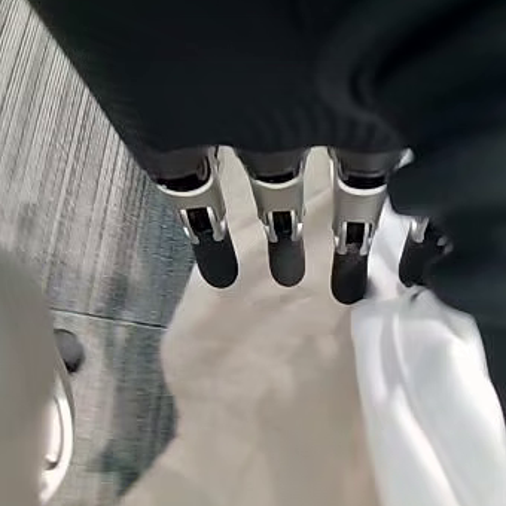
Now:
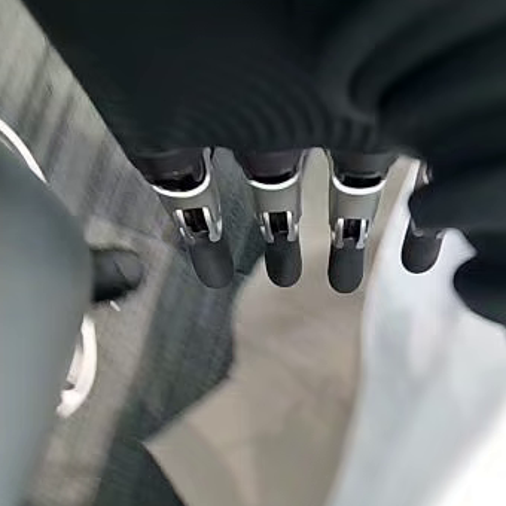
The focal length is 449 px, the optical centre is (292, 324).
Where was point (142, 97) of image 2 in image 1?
on the gripper
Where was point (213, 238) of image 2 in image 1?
on the gripper
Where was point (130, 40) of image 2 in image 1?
on the gripper
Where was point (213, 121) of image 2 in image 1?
on the gripper
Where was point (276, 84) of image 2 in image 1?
on the gripper
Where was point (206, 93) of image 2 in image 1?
on the gripper
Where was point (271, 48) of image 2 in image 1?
on the gripper
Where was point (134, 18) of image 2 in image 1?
on the gripper
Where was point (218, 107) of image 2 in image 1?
on the gripper
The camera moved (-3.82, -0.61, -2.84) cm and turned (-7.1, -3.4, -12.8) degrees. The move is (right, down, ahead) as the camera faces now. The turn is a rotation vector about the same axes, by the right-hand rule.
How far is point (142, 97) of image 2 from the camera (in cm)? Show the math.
Match in image 1: it moves with the camera, so can't triangulate
Depth ~ 7.8 cm
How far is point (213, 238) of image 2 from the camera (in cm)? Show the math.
Match in image 1: it moves with the camera, so can't triangulate
Depth ~ 14.8 cm
